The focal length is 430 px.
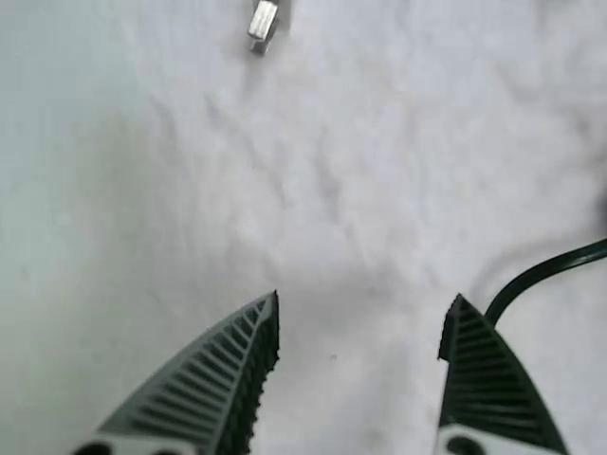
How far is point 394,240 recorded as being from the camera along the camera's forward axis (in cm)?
13.3

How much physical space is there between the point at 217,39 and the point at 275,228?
0.220ft

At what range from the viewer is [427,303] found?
0.131m

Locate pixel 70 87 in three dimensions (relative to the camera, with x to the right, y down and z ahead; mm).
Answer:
(-83, -50, 160)

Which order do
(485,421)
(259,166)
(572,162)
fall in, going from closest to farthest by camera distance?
(485,421) < (572,162) < (259,166)

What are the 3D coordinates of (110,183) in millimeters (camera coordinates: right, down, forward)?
(-67, -14, 157)

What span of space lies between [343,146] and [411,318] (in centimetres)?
5.7

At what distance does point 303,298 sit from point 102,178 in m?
0.085

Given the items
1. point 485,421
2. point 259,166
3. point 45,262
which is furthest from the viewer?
point 45,262

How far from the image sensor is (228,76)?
0.145 m

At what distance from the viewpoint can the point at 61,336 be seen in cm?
16.4

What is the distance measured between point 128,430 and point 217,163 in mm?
90

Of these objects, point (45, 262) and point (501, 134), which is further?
point (45, 262)

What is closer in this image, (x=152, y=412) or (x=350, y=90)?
(x=152, y=412)

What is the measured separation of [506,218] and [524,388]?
5.6 centimetres

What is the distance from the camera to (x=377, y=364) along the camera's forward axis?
13.5 centimetres

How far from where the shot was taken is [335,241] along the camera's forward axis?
138 millimetres

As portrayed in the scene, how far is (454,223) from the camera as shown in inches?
5.07

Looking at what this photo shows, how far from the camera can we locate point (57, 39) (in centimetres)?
16.1

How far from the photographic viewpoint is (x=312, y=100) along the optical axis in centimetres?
13.8

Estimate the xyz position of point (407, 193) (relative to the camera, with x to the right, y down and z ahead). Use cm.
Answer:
(3.4, -0.9, 13.2)

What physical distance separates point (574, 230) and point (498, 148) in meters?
0.031
